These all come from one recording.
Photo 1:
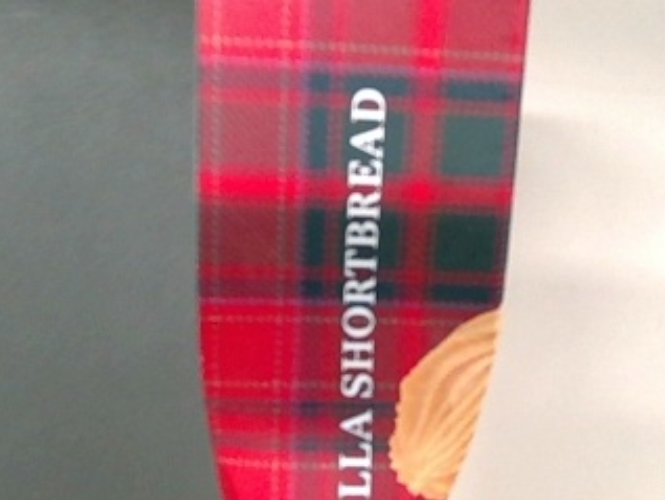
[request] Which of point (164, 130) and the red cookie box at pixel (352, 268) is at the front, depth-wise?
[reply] the red cookie box at pixel (352, 268)
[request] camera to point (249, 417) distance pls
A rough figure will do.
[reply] approx. 10 cm
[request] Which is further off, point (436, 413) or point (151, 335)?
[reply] point (151, 335)
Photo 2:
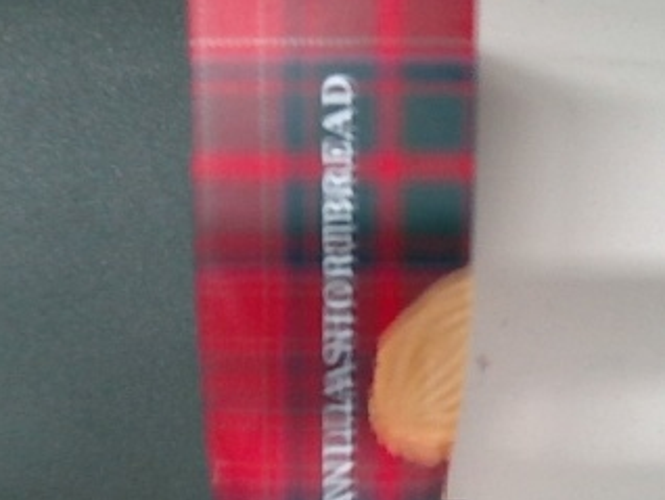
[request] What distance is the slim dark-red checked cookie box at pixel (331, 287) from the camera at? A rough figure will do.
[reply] approx. 11 cm
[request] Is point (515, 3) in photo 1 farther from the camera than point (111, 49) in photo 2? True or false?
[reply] false
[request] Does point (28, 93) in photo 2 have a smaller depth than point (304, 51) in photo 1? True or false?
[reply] false
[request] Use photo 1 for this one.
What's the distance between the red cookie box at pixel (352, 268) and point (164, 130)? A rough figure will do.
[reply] approx. 23 cm
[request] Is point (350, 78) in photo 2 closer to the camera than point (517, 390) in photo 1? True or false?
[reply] true
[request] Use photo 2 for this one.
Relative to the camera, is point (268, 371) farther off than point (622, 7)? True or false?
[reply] false
